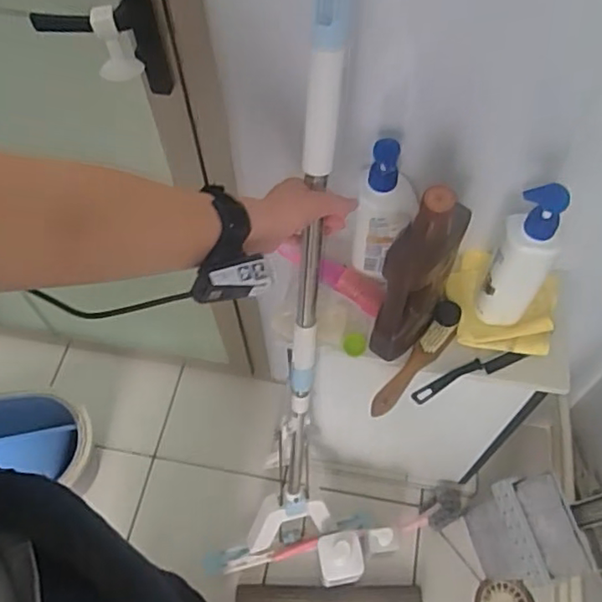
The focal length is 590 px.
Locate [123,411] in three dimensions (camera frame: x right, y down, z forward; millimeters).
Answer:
(-431, 268, 1446)

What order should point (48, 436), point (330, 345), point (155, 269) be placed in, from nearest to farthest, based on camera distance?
point (155, 269) < point (330, 345) < point (48, 436)

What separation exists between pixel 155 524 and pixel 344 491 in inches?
16.46

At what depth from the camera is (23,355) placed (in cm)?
150.3

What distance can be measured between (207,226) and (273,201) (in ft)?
0.356

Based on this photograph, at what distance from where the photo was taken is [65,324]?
1.387 metres

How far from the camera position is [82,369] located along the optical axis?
1502mm

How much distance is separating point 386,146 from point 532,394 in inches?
16.54

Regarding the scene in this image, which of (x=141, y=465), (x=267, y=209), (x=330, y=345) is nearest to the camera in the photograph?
(x=267, y=209)

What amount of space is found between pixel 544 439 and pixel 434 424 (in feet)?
1.630

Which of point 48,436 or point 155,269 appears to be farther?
point 48,436

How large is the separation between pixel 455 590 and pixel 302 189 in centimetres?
99.3

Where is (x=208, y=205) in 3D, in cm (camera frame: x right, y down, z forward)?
(-7.7, -8.0, 49.7)

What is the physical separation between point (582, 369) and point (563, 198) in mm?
550

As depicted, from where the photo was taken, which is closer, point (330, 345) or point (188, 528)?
point (330, 345)

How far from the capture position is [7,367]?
1470mm

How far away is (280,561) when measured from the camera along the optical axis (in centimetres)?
122.0

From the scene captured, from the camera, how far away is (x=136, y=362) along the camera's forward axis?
1516 mm

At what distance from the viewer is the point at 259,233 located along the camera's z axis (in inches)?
21.77

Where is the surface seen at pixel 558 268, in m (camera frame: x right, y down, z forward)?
(0.375, -0.048, 0.863)

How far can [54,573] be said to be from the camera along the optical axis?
454mm

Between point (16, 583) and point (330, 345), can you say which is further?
point (330, 345)

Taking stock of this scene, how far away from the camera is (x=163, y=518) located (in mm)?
1273
